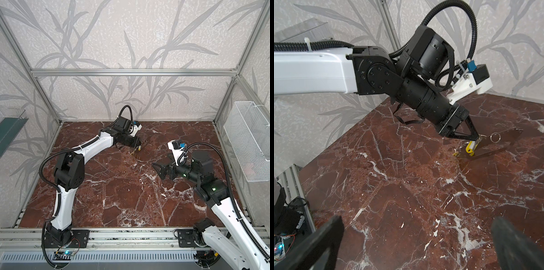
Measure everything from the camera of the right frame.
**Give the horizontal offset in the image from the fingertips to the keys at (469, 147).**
right by 13.3 centimetres

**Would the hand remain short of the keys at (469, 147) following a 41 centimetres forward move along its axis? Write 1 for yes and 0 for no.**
0

